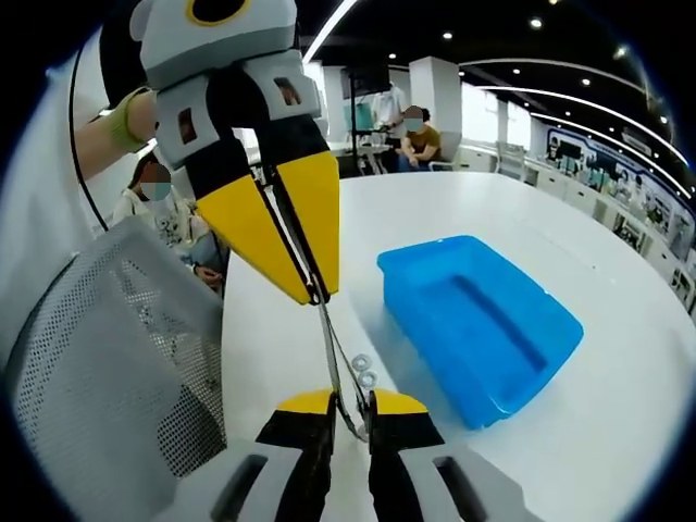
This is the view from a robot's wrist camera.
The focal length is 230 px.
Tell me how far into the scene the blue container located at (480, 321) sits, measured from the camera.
Approximately 0.195 metres.

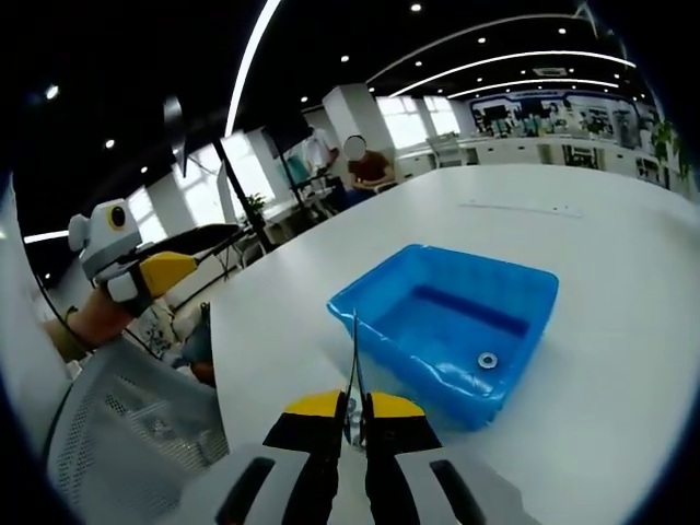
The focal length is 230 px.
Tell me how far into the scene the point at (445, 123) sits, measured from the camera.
Approximately 4.802 metres.

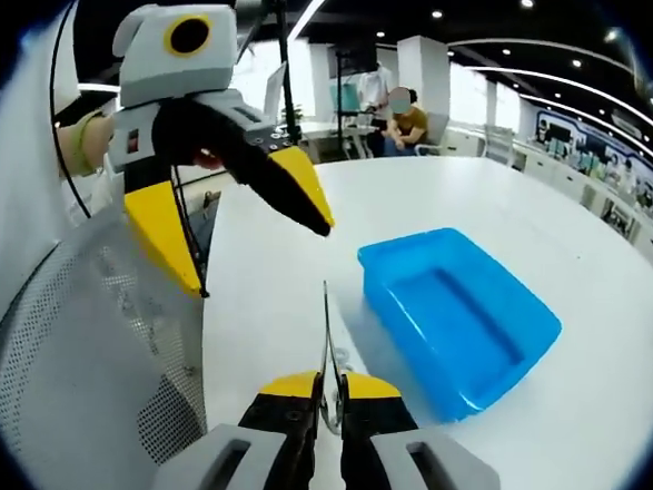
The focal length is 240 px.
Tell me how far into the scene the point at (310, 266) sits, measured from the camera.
Approximately 0.281 metres.

